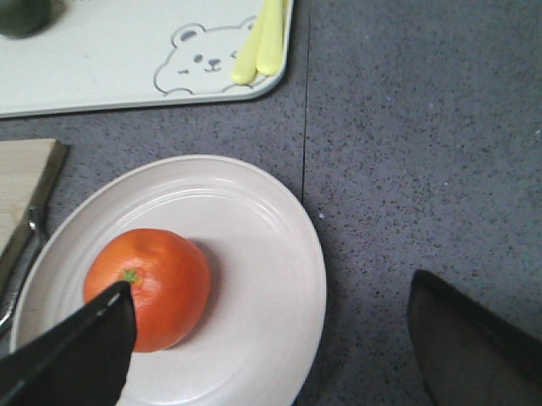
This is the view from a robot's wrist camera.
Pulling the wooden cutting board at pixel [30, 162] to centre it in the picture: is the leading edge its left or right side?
right
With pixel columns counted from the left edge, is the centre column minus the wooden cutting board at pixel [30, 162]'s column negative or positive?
positive
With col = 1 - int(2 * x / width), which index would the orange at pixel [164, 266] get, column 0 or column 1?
column 1
